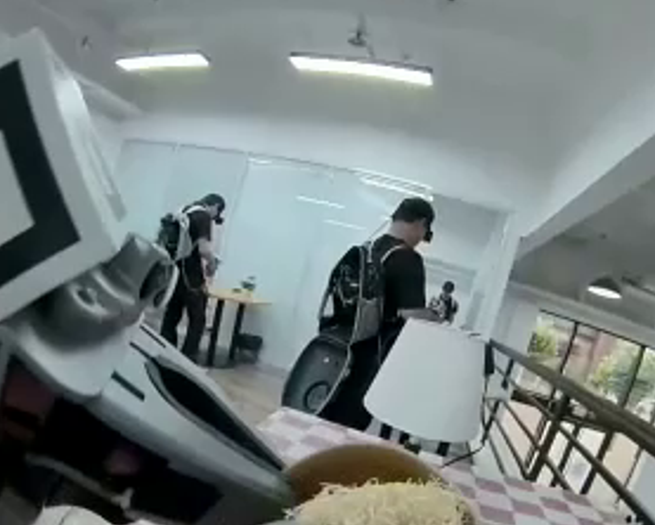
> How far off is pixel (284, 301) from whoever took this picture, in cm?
394 cm
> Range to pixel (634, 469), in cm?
410 cm
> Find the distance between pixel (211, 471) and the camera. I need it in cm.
10 cm
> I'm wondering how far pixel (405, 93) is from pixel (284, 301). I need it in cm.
253 cm
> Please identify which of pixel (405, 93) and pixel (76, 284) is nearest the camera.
pixel (76, 284)
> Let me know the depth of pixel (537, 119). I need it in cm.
323 cm
